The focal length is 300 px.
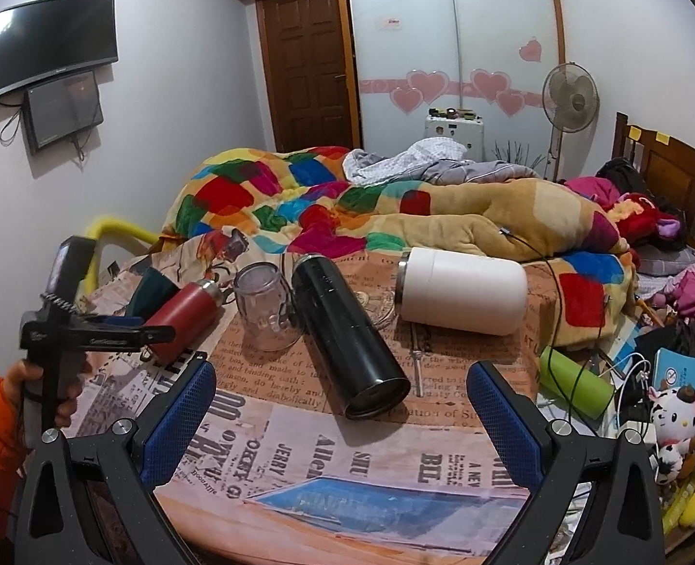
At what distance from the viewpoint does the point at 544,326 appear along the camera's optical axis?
42.9cm

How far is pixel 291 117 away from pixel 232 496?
2.995 metres

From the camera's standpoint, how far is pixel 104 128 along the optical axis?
3.160 feet

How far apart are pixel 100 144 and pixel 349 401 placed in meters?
1.608

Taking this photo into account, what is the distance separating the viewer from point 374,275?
54.9 cm

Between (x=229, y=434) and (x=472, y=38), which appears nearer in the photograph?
(x=229, y=434)

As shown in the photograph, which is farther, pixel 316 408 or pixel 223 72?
pixel 223 72

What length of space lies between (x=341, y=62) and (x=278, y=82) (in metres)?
0.641

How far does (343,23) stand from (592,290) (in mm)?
2120

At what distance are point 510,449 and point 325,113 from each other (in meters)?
2.918

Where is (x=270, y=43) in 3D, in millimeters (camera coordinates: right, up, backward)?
(-707, 2256, -2090)

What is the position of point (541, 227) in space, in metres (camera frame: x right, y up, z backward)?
(0.416, 0.115, -0.538)

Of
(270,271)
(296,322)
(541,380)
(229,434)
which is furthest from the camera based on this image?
(541,380)

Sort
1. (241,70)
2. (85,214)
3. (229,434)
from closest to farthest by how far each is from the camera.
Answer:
(229,434) → (85,214) → (241,70)

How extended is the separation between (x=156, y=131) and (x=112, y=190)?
1.612ft

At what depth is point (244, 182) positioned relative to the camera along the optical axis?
2.731ft

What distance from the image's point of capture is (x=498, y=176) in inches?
27.20

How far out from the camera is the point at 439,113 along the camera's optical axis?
161.1 cm

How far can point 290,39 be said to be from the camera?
6.722ft

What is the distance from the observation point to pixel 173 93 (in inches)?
54.54

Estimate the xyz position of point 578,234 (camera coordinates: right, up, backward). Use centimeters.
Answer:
(52.1, 10.7, -52.2)

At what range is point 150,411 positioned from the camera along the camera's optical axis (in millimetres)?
76
